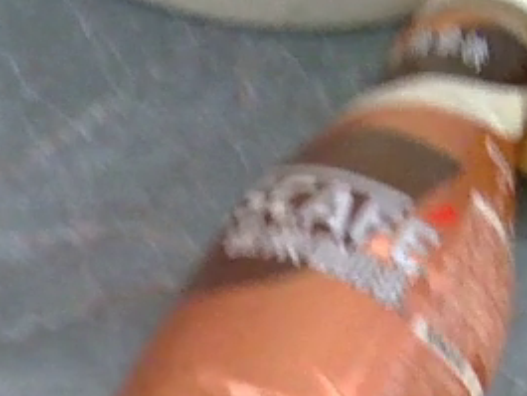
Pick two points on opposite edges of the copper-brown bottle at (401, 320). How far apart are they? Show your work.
Actual span ~ 5.3 cm
Edges: (234, 214), (492, 378)
Span in the image = sqrt((492 - 234)**2 + (378 - 214)**2) = 306 px
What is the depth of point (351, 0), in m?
0.197
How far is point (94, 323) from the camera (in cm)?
18.4
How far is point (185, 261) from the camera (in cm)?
18.9
